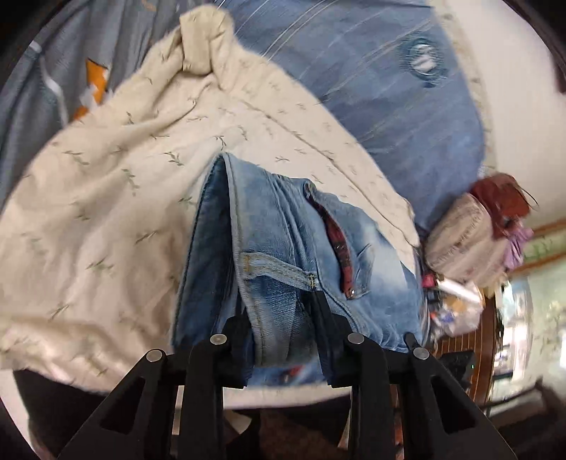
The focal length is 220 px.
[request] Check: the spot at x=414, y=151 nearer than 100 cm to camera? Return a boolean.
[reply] true
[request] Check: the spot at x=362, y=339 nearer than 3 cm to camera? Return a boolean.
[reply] false
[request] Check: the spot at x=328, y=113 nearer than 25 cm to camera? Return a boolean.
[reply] false
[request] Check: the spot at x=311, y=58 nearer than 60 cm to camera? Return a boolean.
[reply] true
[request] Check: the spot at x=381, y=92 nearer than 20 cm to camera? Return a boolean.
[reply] false
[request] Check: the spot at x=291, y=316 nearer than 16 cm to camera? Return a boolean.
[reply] true
